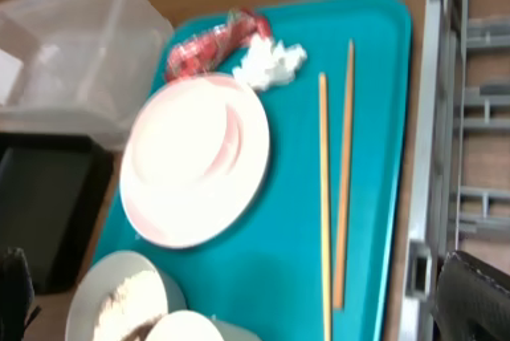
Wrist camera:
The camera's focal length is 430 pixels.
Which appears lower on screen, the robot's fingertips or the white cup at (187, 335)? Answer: the white cup at (187, 335)
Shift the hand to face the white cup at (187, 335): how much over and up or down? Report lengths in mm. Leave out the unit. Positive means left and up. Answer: [31, -187]
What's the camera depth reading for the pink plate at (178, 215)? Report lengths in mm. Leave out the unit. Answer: 430
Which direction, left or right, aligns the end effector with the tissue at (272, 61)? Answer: right
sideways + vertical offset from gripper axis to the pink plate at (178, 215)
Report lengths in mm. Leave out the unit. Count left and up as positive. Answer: [56, -199]
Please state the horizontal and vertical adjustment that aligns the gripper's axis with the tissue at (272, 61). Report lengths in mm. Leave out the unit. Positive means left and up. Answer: [-38, -60]
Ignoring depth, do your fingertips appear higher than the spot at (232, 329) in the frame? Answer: yes
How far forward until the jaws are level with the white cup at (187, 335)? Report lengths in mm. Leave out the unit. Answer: 132
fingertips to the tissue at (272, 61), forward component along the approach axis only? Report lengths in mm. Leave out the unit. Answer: 344
